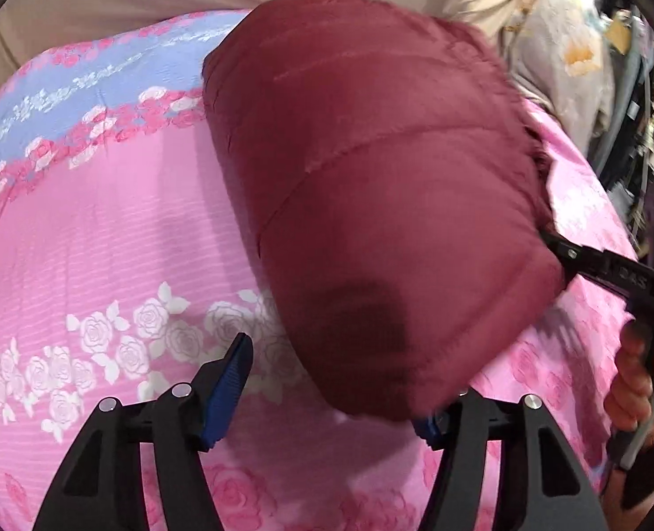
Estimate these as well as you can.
Tell me how far into the scene the spot near x=386, y=198 sits, measured from the camera. Use centimetres. Around 8.0 cm
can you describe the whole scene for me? a puffy dark red bundle sits over a pink sheet printed with white and pink roses, with a blue section at the upper left. black gripper jaws with blue pads reach in from the bottom, and a hand holds another black tool on the right. there's some clutter in the background at the upper right.
How far apart are the spot near x=386, y=198 and the spot near x=97, y=242 in real space, point to point in centimetres? Around 17.2 cm
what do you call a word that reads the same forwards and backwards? it's called a palindrome.
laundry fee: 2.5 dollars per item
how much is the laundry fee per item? the laundry fee is 2.5 dollars per item.
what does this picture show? a dark red quilted bundle held over a pink floral sheet, with black gripper jaws in the foreground.
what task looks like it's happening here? someone seems to be handling a folded or bundled dark red padded item on a bed with hand-held grippers.
What is the distance between the camera and the spot near x=97, y=242 in centimetres? Around 12.9 cm
